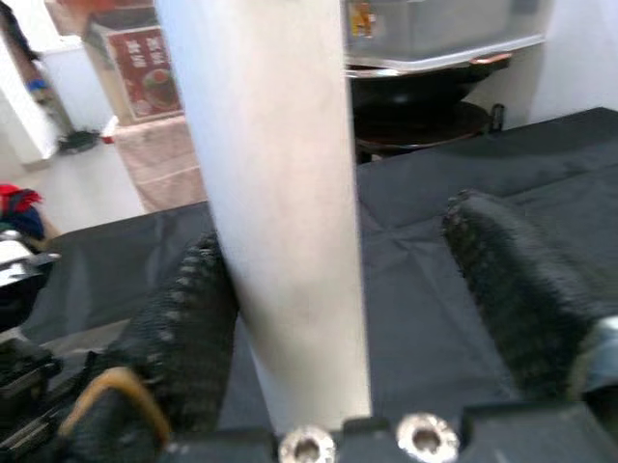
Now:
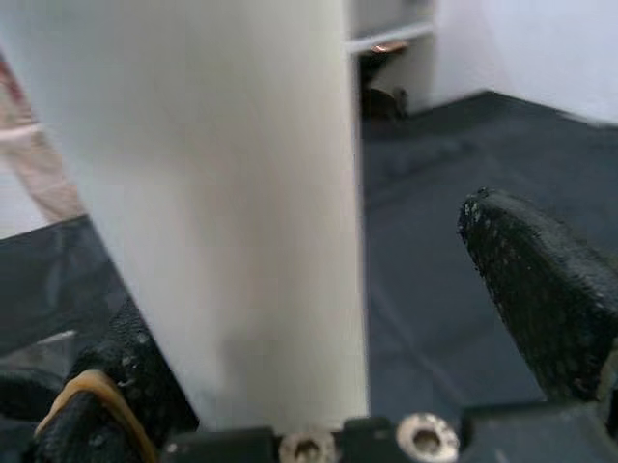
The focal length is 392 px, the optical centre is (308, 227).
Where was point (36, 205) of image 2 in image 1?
[138, 196]
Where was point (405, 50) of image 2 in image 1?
[509, 62]
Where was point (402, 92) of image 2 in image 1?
[500, 107]
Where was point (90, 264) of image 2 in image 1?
[183, 252]
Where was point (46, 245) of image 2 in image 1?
[148, 231]
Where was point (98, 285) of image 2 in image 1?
hidden
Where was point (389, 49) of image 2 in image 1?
[490, 61]
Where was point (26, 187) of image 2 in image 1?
[132, 178]
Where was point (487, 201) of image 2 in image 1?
on the gripper
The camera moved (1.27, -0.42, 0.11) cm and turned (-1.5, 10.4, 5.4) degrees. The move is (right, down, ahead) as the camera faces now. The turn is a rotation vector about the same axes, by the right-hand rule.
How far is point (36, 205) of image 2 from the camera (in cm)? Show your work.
In image 1: (138, 196)
Lens distortion: small
With the camera's turn undone = (138, 196) rotated by (1.5, -10.4, -5.4) degrees = (42, 203)
Shift in x = 42 - 36 = 6 px, too small to triangulate
Depth ~ 72.8 cm
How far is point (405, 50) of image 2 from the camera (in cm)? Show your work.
In image 1: (509, 62)
Lens distortion: small
With the camera's turn undone = (509, 62) rotated by (1.5, -10.4, -5.4) degrees = (412, 48)
Shift in x = 412 - 405 = 7 px, too small to triangulate
Depth ~ 77.8 cm
